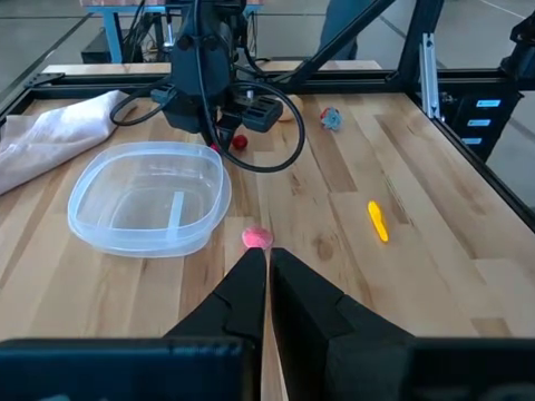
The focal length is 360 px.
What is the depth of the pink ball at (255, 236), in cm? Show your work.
Physical span ~ 3.4 cm
Edges: (242, 236), (272, 238)
Span in the image = sqrt((272 - 242)**2 + (238 - 236)**2) = 30 px
Depth = focal length * physical span / span in the image = 360 * 3.4 / 30 = 40.8 cm
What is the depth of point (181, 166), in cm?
50.6
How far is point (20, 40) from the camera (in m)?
3.753
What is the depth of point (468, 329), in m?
0.325
